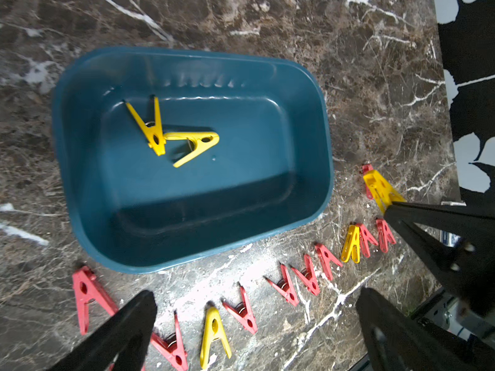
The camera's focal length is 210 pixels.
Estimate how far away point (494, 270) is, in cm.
15.1
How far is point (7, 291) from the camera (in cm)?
17.7
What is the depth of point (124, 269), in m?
0.15
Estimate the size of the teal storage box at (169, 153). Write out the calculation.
Actual size ~ 24.6 cm
Edge pixels: (60, 171), (329, 128)
Size in pixels = sqrt((329 - 60)**2 + (171 - 128)**2) = 272 px
